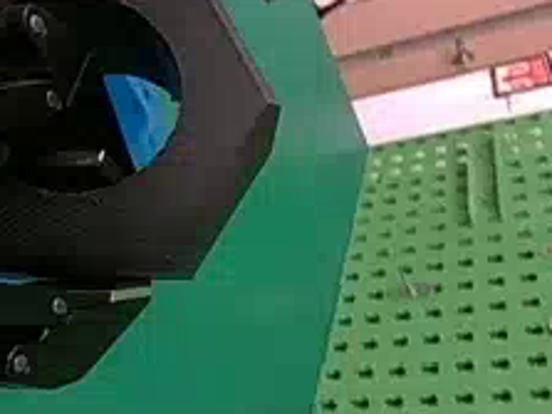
How far is it from the point at column 379, row 157 over to the point at column 305, row 21, in inches?
Around 13.8 in.
For this image, determine the depth of the point at column 305, row 21. Give it in inches.
Around 39.6 in.
i need the depth for the point at column 377, row 283
Give it in inches.
Around 35.6 in.
Estimate depth: the point at column 379, row 157. Give it in inches.
Around 47.3 in.
At what distance from the camera does the point at column 422, row 167 appear, in inches?
Around 43.5 in.
Depth reading at the point at column 523, row 256, in inches?
Around 31.8 in.
How far is the point at column 491, row 70 to the point at column 503, row 211, in inches?
Around 30.6 in.
